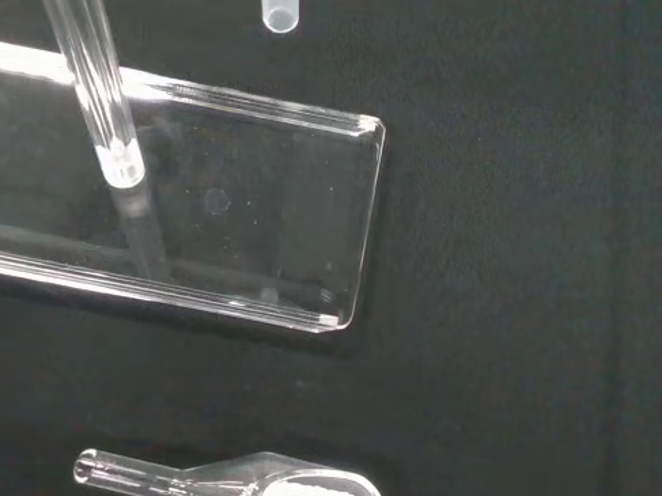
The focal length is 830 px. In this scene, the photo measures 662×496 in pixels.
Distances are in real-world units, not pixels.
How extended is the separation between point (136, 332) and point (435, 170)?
14.0 cm

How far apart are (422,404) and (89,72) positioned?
0.538ft

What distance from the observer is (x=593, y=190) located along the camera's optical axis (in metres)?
0.35

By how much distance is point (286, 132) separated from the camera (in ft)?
1.15

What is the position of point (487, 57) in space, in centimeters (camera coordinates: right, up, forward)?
(7.1, 8.6, 37.8)

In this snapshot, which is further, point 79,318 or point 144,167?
point 144,167

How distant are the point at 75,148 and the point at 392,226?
132 millimetres

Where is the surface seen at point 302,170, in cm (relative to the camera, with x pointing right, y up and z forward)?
(-1.2, 3.2, 34.4)

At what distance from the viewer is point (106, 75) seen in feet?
0.87

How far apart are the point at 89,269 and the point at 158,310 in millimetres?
31

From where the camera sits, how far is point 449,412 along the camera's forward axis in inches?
12.11

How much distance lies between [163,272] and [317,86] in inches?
4.28

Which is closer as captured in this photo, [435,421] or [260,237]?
[435,421]

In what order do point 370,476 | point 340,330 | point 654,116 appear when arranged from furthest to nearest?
1. point 654,116
2. point 340,330
3. point 370,476

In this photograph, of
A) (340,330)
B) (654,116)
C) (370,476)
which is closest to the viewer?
(370,476)

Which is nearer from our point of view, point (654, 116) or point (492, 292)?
point (492, 292)

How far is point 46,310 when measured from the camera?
30.9 centimetres

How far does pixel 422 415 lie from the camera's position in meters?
0.31

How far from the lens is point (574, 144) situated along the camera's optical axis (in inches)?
14.29

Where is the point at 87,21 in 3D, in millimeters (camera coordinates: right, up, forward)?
(-70, 65, 241)

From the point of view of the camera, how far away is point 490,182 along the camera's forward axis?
1.152 feet

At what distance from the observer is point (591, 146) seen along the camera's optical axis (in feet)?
1.19

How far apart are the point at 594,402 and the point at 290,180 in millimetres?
147
